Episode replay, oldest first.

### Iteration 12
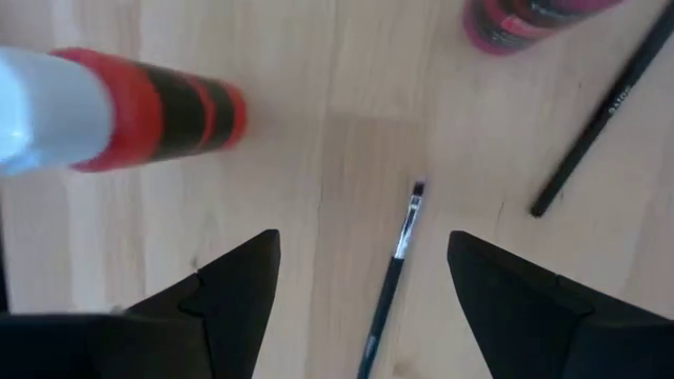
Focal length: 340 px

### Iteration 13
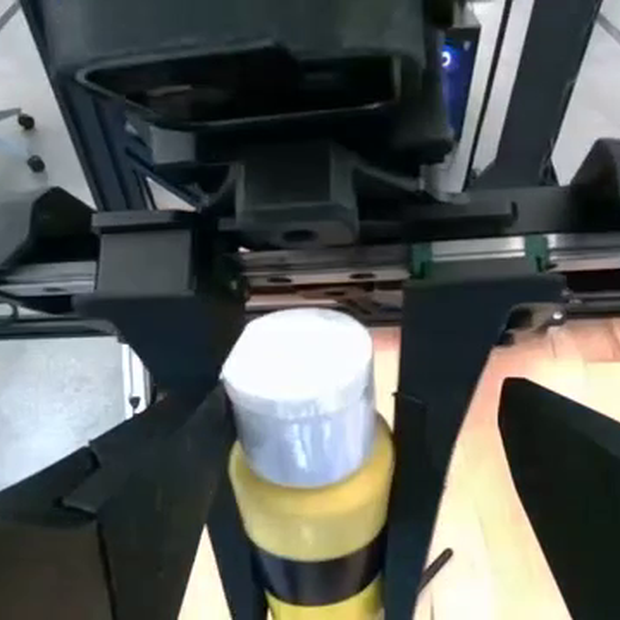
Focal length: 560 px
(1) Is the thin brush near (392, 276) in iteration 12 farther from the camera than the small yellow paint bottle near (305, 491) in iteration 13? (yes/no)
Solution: yes
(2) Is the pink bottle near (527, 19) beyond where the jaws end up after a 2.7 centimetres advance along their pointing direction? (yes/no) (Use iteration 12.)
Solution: no
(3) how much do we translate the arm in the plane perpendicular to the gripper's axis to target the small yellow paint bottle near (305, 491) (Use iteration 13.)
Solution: left by 1.2 centimetres, down by 1.0 centimetres
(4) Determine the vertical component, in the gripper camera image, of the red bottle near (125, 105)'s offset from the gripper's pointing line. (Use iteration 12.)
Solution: up by 4.4 centimetres
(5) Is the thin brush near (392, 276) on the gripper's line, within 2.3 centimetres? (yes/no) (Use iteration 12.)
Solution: no
